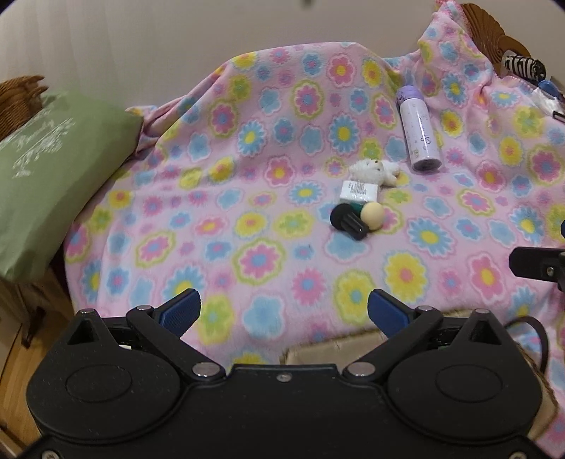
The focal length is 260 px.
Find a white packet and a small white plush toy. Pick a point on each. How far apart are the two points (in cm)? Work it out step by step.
White packet: at (358, 192), depth ≈ 38.8 cm
Small white plush toy: at (376, 171), depth ≈ 41.7 cm
Offset in the image plane ≈ 5.9 cm
Depth offset = 41.7 - 38.8 = 2.9 cm
Distance = √(offset in the image plane² + depth offset²) = √(5.9² + 2.9²) = 6.6 cm
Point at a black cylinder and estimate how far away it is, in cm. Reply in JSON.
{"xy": [348, 221], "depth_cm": 34.4}
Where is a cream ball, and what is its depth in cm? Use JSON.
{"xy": [373, 214], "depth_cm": 34.2}
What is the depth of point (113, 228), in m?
0.381
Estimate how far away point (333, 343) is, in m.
0.248
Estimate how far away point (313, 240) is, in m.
0.355
